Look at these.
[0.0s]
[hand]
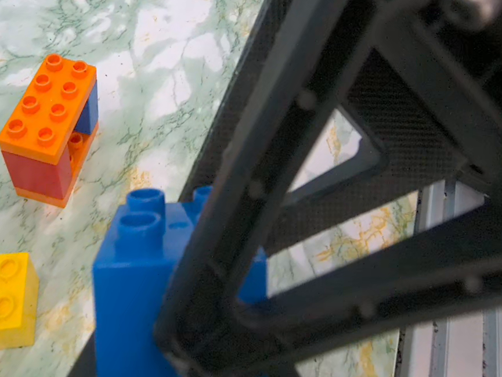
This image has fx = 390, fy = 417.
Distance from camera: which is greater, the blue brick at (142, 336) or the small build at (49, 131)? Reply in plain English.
Of the blue brick at (142, 336) and the small build at (49, 131), the more remote from the camera is the small build.
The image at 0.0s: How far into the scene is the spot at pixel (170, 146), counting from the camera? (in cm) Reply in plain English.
The camera sees the spot at pixel (170, 146) at a depth of 28.0 cm.
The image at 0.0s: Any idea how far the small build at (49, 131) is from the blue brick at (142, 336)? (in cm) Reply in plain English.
The estimated distance from the blue brick at (142, 336) to the small build at (49, 131) is 15.5 cm.
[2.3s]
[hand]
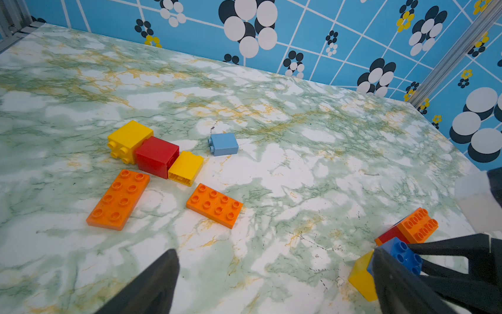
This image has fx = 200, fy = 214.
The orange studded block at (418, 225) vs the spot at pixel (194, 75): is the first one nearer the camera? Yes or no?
yes
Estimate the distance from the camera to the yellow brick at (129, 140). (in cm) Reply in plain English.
Relative to the camera, the yellow brick at (129, 140) sits at a depth of 26.9 cm.
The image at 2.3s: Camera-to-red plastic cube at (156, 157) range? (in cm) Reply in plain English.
Looking through the camera, the red plastic cube at (156, 157) is about 26.3 cm away.
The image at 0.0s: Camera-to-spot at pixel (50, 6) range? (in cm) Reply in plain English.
The depth at the spot at pixel (50, 6) is 30.7 cm.
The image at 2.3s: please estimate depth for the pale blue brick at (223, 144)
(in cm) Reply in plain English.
The camera is separated from the pale blue brick at (223, 144) by 32.5 cm.
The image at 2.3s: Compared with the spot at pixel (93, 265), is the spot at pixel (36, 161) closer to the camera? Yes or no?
no
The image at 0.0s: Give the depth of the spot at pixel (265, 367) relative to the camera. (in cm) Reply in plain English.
From the look of it, the spot at pixel (265, 367) is 7.1 cm from the camera.
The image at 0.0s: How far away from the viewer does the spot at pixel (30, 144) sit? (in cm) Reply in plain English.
The camera is separated from the spot at pixel (30, 144) by 18.6 cm.
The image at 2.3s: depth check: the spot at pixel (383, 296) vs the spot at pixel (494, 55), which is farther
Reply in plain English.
Between the spot at pixel (383, 296) and the spot at pixel (494, 55), the object deeper in the scene is the spot at pixel (494, 55).
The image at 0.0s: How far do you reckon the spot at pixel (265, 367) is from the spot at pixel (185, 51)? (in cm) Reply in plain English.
The actual distance between the spot at pixel (265, 367) and the spot at pixel (185, 51) is close to 30.1 cm.
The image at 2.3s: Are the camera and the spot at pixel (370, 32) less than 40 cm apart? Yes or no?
no
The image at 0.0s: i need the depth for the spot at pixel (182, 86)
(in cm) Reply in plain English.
The spot at pixel (182, 86) lies at roughly 31.1 cm from the camera.
